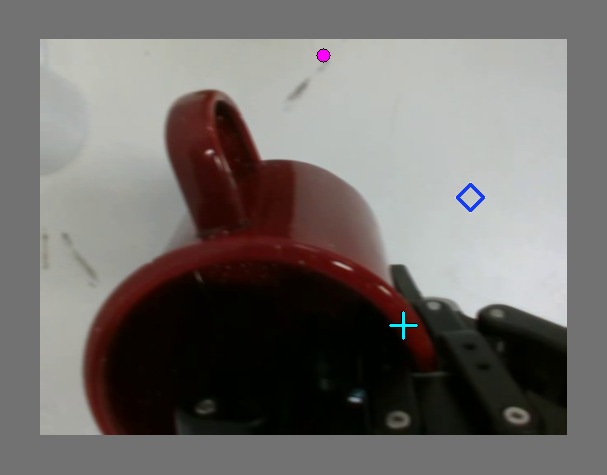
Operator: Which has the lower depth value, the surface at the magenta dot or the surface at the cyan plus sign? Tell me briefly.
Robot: I'd say the surface at the cyan plus sign.
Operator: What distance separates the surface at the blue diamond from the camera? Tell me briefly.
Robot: Looks like 35.0 cm.
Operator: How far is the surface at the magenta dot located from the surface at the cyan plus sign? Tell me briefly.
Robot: About 27.8 cm, straight-line.
